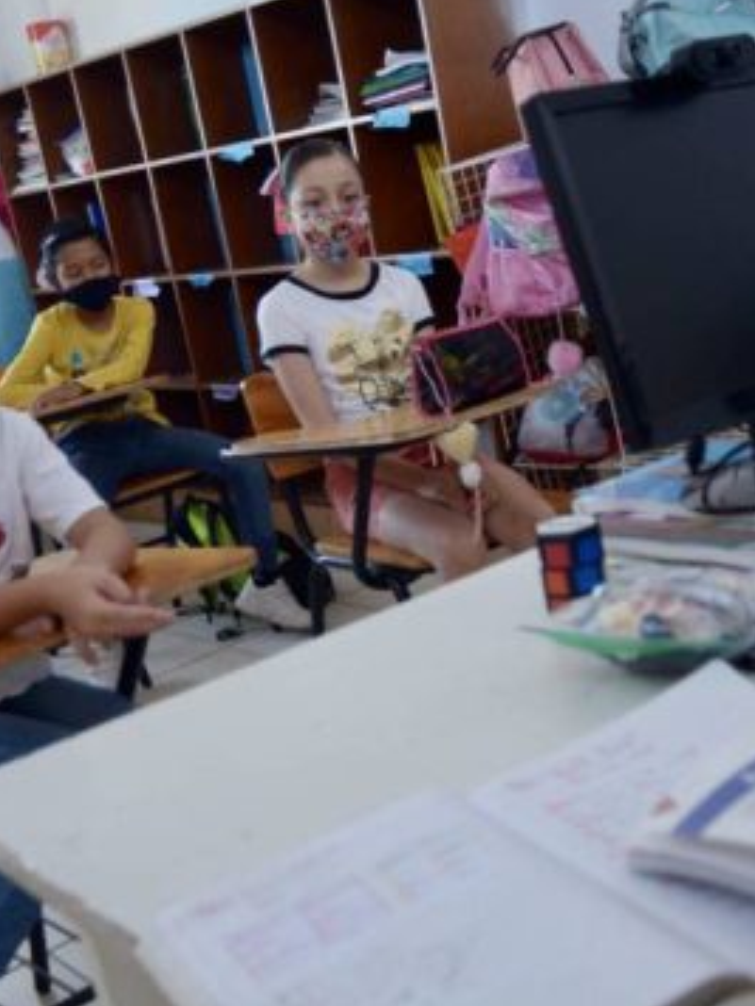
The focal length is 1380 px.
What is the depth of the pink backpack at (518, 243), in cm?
324.4
